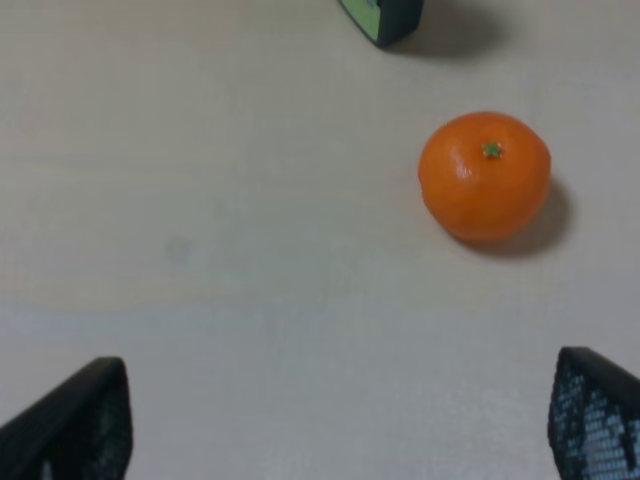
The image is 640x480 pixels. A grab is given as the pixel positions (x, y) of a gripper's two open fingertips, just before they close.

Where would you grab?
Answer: [[412, 149], [551, 212]]

